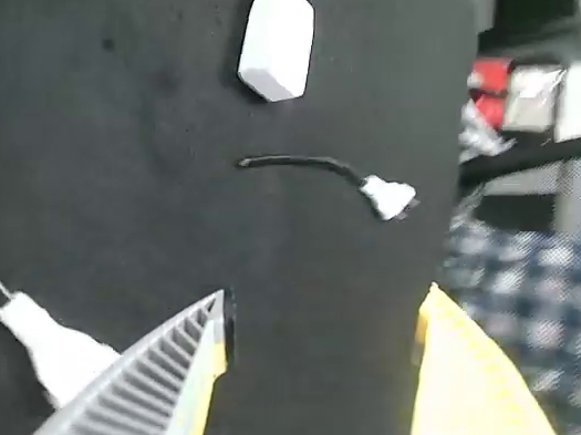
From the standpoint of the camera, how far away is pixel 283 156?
10.77 inches

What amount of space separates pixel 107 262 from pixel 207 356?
89 millimetres

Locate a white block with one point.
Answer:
(277, 37)

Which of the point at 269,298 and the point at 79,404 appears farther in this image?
the point at 269,298

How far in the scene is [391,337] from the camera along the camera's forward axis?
1.283 feet

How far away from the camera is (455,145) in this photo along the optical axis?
1.726 feet

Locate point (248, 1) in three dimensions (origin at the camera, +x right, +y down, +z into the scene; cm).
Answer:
(-2.1, -10.7, 25.2)

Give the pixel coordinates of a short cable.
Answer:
[388, 196]

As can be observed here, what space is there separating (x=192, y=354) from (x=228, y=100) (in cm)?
15.7

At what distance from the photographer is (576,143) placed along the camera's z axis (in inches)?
23.30

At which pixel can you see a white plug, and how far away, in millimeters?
[52, 348], 161 millimeters

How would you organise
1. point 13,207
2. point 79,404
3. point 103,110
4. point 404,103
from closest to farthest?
point 79,404, point 13,207, point 103,110, point 404,103

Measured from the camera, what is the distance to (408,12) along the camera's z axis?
427 millimetres

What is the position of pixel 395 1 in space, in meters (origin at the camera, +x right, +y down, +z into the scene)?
(0.082, -0.168, 0.402)

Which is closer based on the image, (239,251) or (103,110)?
(103,110)

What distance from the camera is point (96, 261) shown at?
6.96 inches

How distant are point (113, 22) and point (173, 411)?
0.151 meters

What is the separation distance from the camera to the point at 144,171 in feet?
0.639

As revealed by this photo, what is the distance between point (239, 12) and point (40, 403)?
7.52 inches

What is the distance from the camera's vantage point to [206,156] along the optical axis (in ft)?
0.735
